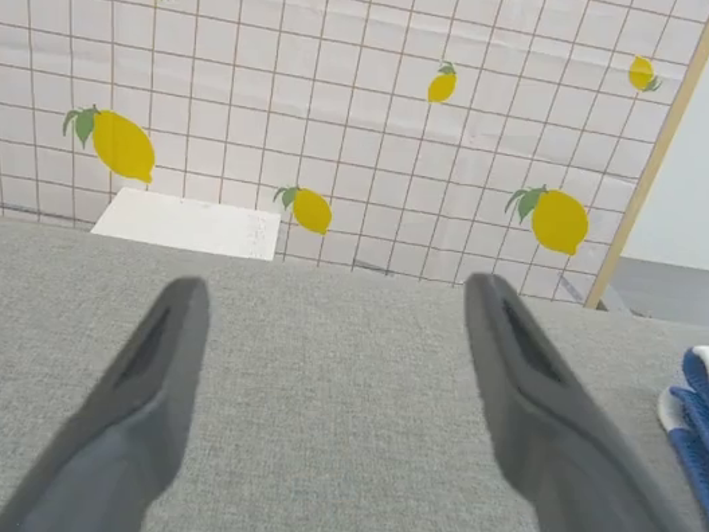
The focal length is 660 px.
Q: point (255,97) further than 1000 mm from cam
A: No
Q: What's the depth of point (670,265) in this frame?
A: 1170 mm
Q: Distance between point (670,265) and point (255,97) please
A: 787 mm
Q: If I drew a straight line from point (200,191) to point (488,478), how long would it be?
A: 692 mm
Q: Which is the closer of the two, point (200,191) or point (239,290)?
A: Point (239,290)
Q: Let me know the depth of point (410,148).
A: 852 mm
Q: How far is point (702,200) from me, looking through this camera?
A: 1106 mm
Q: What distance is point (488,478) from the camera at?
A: 260 mm
